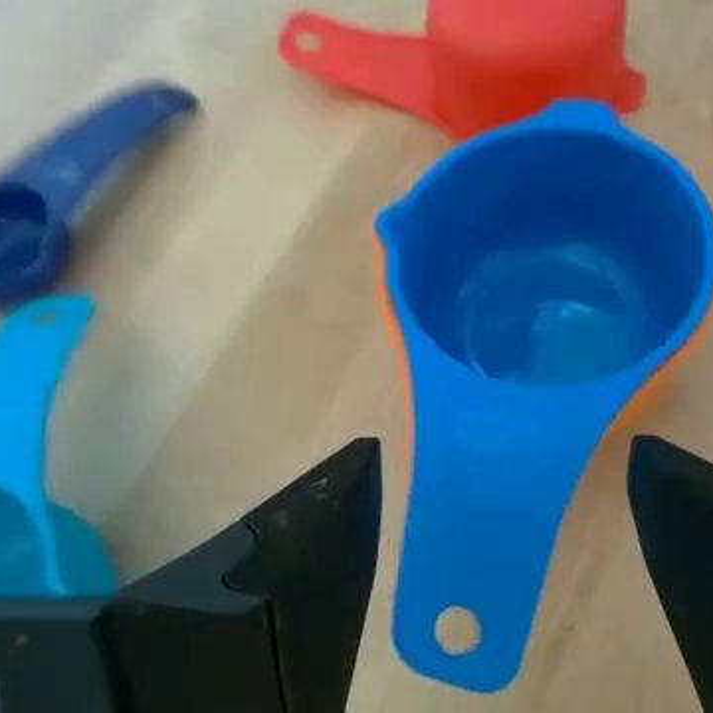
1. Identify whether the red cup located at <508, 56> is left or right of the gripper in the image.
Right.
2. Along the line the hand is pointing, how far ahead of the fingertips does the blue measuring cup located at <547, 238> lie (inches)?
4.3 in.
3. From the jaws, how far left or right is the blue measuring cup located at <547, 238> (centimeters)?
Right: 2.3 cm.
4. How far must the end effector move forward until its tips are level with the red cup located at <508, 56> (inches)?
5.5 in.
